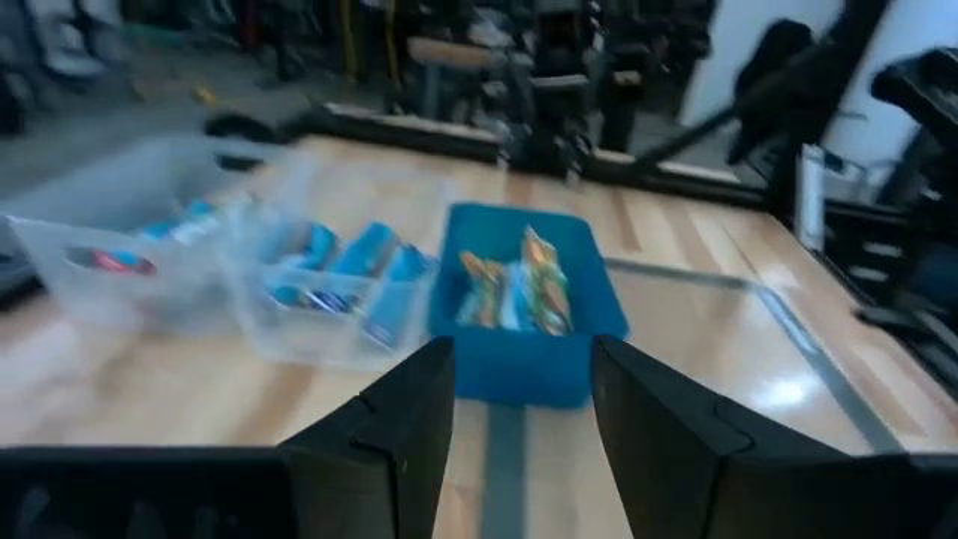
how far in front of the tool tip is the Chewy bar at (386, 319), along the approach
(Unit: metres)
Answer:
It's 0.229 metres.
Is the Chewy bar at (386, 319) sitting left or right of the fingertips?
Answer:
Left!
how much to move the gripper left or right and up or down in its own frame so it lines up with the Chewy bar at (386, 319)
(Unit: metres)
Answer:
Go 0.082 metres left and 0.098 metres down.
